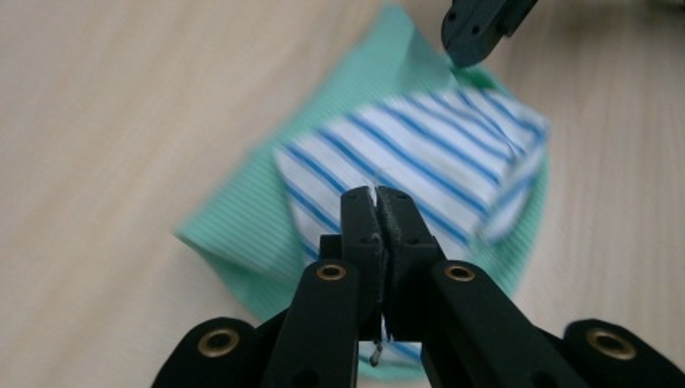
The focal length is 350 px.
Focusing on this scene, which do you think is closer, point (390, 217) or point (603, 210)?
point (390, 217)

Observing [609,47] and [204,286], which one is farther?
[609,47]

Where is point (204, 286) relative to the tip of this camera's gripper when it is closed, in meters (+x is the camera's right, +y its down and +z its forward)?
(-0.072, 0.034, 0.044)

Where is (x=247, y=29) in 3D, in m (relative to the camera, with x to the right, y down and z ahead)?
(-0.060, -0.105, 0.223)

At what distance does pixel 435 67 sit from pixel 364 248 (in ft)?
0.519

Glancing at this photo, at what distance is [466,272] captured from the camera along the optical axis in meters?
0.070

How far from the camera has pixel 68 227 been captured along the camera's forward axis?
0.544 feet

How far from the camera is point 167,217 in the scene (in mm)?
170

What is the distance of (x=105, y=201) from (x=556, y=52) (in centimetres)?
27.7

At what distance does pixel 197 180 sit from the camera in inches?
7.01

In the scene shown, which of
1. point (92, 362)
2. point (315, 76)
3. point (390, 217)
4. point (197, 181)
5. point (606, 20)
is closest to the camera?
point (390, 217)

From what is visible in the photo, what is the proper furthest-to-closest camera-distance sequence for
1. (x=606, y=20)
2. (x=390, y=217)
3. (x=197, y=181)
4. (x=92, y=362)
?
(x=606, y=20)
(x=197, y=181)
(x=92, y=362)
(x=390, y=217)

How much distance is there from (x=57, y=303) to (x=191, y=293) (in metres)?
0.057

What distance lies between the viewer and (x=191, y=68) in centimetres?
20.7

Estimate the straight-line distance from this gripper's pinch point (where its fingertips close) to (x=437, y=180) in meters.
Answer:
0.063

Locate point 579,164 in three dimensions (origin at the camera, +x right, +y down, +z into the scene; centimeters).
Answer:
(13.0, -1.7, 19.1)

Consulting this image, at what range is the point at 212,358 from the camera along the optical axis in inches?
2.07

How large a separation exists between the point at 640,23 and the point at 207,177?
29.7 centimetres

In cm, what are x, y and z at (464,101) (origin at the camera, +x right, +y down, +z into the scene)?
(6.6, -5.1, 19.1)

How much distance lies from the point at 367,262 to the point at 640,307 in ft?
0.533

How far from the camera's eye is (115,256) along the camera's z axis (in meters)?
0.161

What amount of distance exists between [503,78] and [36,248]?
10.39 inches

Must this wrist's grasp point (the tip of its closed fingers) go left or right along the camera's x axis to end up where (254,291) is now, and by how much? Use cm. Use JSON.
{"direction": "left", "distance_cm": 4.8}

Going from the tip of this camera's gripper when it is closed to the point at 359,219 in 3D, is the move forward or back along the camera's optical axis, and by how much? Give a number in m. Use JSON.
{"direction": "back", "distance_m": 0.028}

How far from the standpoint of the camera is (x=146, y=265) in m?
0.160

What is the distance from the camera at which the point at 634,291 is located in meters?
0.165
